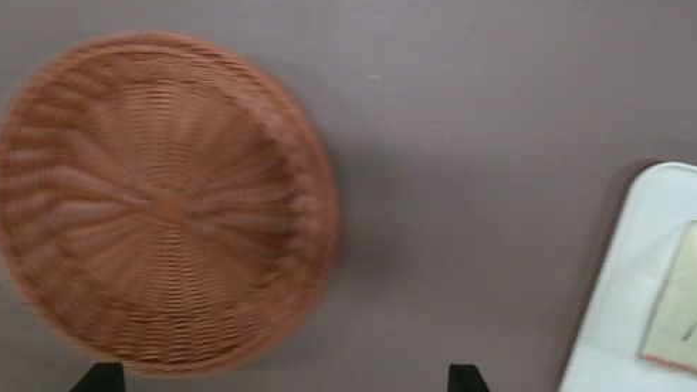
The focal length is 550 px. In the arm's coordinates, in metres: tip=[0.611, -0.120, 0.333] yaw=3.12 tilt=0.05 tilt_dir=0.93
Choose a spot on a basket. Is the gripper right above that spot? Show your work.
Basket: at (159, 205)
Going straight down, the gripper lands at: (324, 188)
Offset right in the image: about -0.147 m
Offset up in the image: about -0.021 m
Image right, in the arm's axes = (cos(yaw), sin(yaw)) = (cos(3.12), sin(3.12)) = (-1.000, 0.022)
Image up, in the arm's axes = (-sin(yaw), cos(yaw)) = (-0.022, -1.000)
Move = offset right * image right + offset up * image up = -0.147 * (-1.000, 0.022) + (-0.021) * (-0.022, -1.000) = (0.147, 0.018) m
New position = tip + move = (0.611, -0.120) + (0.147, 0.018) = (0.758, -0.102) m
Distance to move = sqrt(0.147^2 + 0.018^2) = 0.148 m
Lined up (within 0.02 m)? 0.148 >= 0.02, so no
